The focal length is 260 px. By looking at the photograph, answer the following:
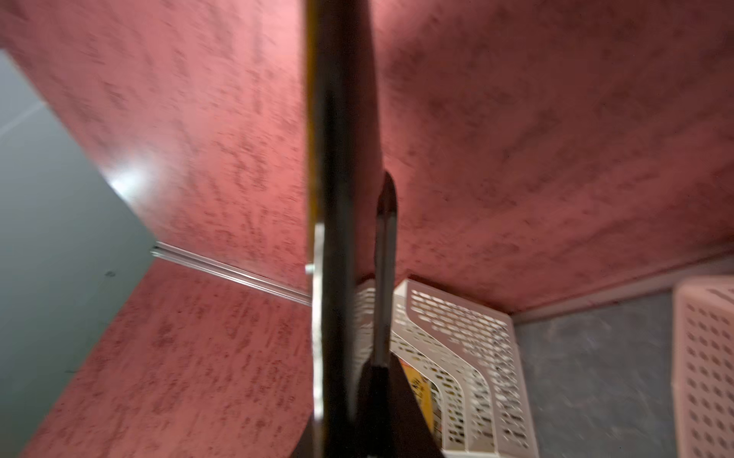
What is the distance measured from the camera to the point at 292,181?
1.324 ft

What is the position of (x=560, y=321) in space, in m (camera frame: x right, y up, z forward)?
(0.385, -0.177, 0.498)

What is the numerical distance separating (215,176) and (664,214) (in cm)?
63.2

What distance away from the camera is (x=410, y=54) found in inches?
9.08

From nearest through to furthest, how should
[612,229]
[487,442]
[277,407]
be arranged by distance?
[612,229] < [487,442] < [277,407]

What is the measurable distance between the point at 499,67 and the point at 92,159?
679 millimetres

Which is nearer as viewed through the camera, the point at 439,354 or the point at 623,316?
the point at 623,316

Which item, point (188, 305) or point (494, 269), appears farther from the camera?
point (188, 305)

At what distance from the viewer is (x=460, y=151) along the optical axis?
0.30m

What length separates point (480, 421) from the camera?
1.803 feet

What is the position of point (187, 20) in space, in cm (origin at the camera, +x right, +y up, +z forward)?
(-16.7, 18.2, 24.5)

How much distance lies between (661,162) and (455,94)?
223mm

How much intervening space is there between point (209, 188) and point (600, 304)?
2.360 feet

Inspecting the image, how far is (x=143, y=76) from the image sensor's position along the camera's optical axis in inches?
12.10

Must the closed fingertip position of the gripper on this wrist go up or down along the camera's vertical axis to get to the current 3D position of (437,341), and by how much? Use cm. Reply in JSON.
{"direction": "down", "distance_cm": 17.0}

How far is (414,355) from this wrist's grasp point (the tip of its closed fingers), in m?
0.62

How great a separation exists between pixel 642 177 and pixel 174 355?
3.281 feet

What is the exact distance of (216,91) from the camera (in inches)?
11.83

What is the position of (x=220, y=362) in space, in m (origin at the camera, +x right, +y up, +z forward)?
(-0.402, -0.365, 0.726)

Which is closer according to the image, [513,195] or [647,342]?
[513,195]

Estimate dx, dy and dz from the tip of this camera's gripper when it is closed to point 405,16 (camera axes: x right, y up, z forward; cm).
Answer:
(3.5, 20.9, 11.4)

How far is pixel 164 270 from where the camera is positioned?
2.592 ft

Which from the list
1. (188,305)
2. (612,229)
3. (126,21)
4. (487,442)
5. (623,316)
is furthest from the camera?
(188,305)

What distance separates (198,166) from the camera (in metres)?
0.42

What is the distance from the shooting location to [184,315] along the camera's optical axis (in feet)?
2.47

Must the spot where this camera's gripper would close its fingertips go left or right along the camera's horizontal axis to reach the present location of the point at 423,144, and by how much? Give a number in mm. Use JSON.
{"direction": "right", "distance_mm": 71}

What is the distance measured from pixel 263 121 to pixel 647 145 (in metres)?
0.41
